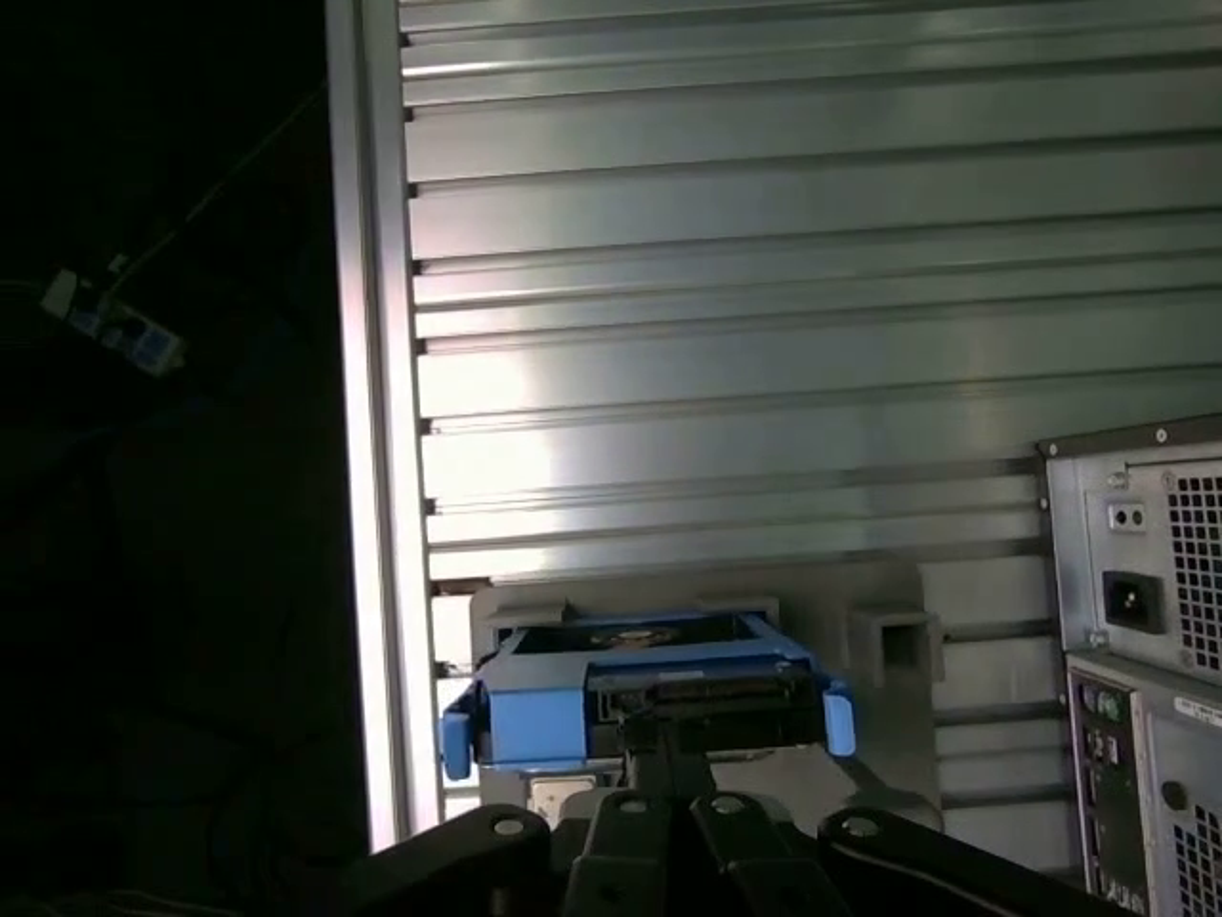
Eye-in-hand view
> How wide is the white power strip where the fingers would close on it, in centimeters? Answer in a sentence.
In reality, the white power strip is 7 cm wide.
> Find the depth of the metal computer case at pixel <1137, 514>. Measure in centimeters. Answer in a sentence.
The depth of the metal computer case at pixel <1137, 514> is 32 cm.
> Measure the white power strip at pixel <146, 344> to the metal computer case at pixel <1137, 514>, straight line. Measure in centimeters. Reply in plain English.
Straight-line distance, the white power strip at pixel <146, 344> to the metal computer case at pixel <1137, 514>: 132 cm.
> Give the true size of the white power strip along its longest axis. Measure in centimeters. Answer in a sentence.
The maximum extent of the white power strip is roughly 24 cm.
